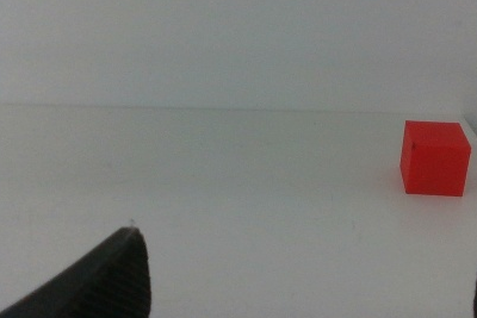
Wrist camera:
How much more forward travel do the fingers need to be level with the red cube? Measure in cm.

About 33.9 centimeters.

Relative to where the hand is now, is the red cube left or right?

Right.

